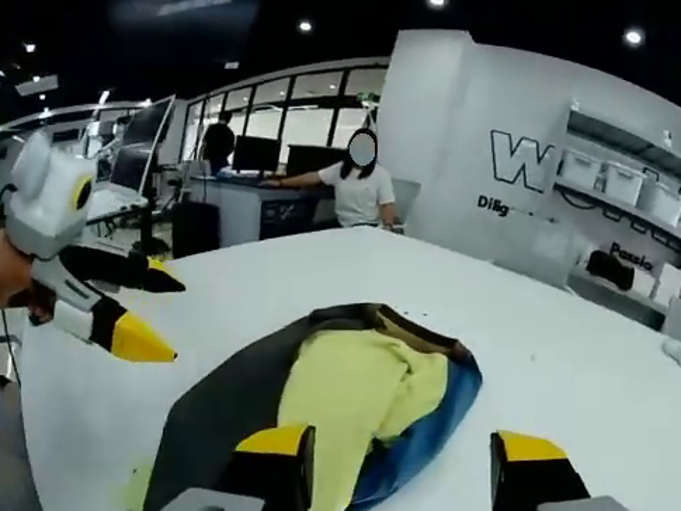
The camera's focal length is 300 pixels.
Can you tell how far the spot at column 590, row 468 is from the camera? Answer in a sentence.
It's about 0.16m away.

Can you estimate how far the spot at column 590, row 468 is from the spot at column 270, row 105? Tell me briefly.
Just about 5.24m.

For this image, determine the depth of the spot at column 180, row 200. Answer in a sentence.
It's about 2.92m away.

Which sits in front relative to the camera, the spot at column 635, row 347 or the spot at column 565, row 414? Answer in a sentence.
It's the spot at column 565, row 414.

Of the two, the spot at column 270, row 105 and the spot at column 423, row 77, which one is farther back? Answer in a sentence.
The spot at column 270, row 105 is the more distant one.

